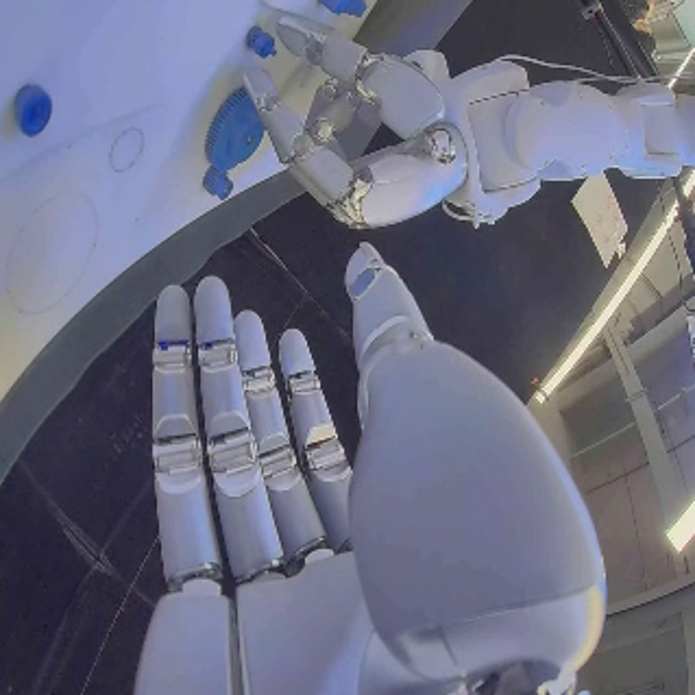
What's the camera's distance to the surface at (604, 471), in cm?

I'd say 201.7 cm.

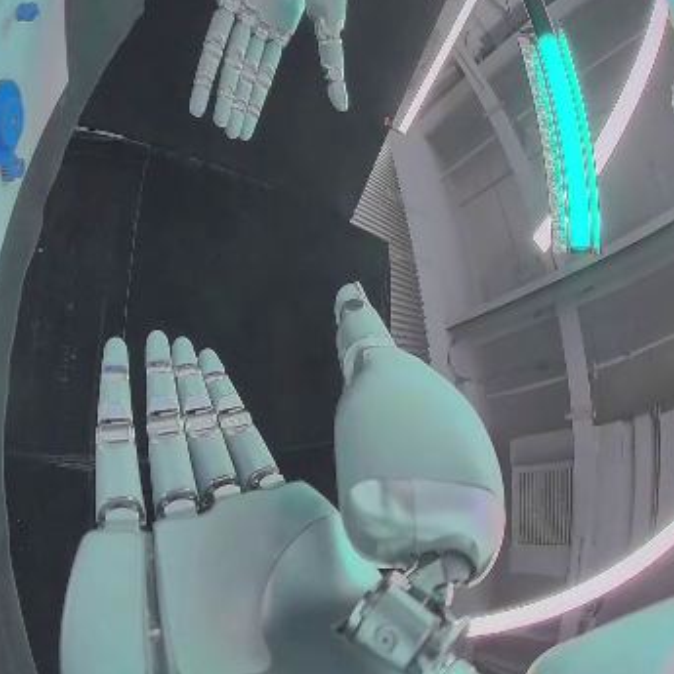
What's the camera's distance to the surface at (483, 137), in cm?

I'd say 220.4 cm.

